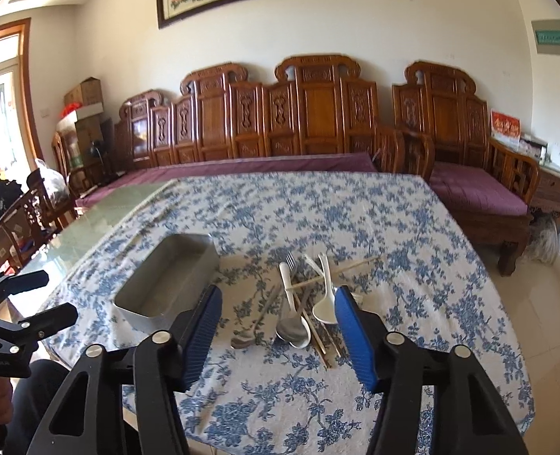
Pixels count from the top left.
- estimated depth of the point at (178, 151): 161 cm
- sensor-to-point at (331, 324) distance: 32 cm
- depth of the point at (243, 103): 140 cm
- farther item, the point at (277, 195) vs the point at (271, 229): the point at (277, 195)
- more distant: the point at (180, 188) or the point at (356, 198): the point at (180, 188)
